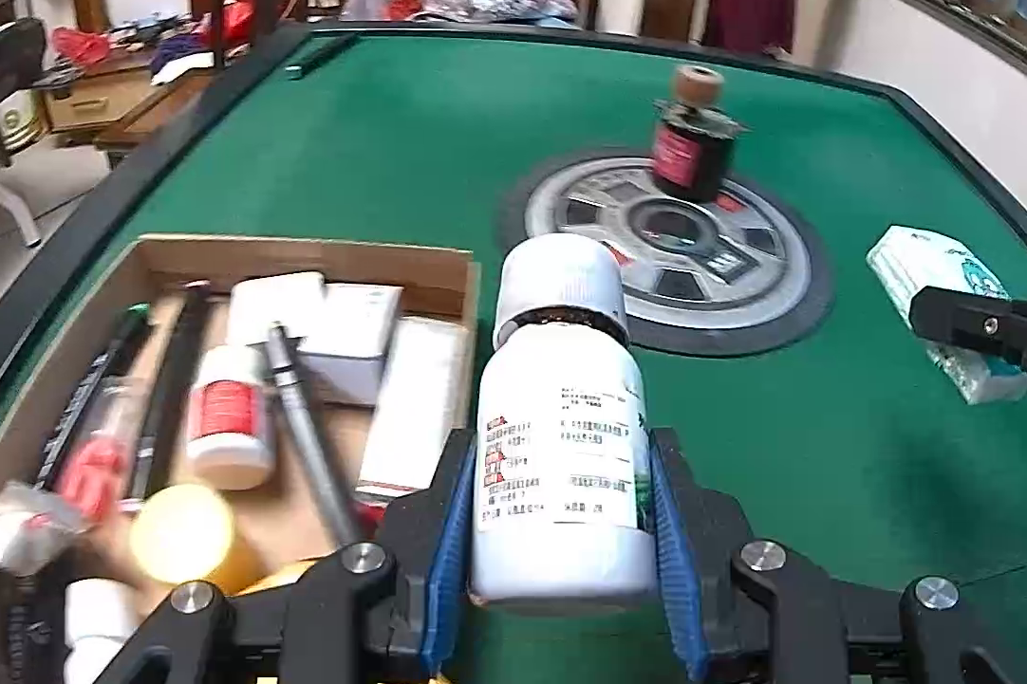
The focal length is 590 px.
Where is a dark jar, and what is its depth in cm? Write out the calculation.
Pixel: (694, 139)
Opposite edges: (660, 123), (734, 146)
Apparent size = sqrt((734 - 660)^2 + (146 - 123)^2) = 77 px
Actual size ≈ 5.4 cm
Distance from the camera = focal length * actual size / apparent size = 590 * 5.4 / 77 = 41.4 cm
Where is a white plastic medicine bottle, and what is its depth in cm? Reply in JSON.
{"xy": [561, 443], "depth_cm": 9.6}
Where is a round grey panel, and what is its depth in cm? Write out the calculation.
Pixel: (665, 263)
Opposite edges: (523, 215), (826, 303)
Apparent size = sqrt((826 - 523)^2 + (303 - 215)^2) = 316 px
Actual size ≈ 20.1 cm
Distance from the camera = focal length * actual size / apparent size = 590 * 20.1 / 316 = 37.5 cm
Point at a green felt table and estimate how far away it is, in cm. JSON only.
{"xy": [395, 149], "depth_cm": 42.8}
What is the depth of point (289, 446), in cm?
22.1
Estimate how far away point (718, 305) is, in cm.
32.6
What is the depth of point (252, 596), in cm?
7.0
